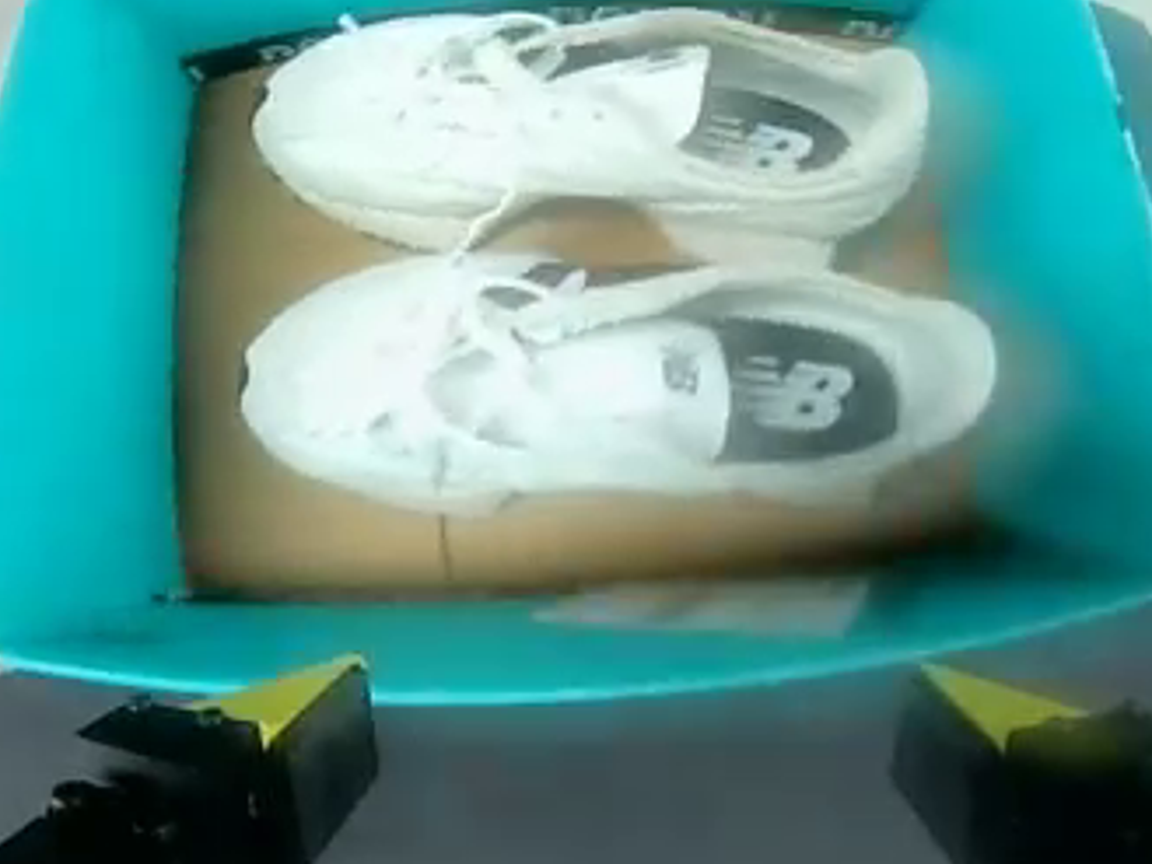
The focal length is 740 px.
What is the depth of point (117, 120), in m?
0.265
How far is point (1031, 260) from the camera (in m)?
0.267
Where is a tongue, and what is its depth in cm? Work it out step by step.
Location: (635, 379)
Edge pixels: (443, 371), (729, 394)
Apparent size = sqrt((729 - 443)**2 + (394 - 371)**2) = 287 px
Physical size ~ 9.9 cm
Depth = focal length * physical size / apparent size = 740 * 9.9 / 287 = 25.5 cm
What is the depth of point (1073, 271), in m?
0.238
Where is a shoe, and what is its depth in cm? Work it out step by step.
Location: (463, 383)
Edge pixels: (618, 274), (618, 487)
Apparent size = 487 - 274 = 213 px
Physical size ~ 7.3 cm
Depth = focal length * physical size / apparent size = 740 * 7.3 / 213 = 25.4 cm
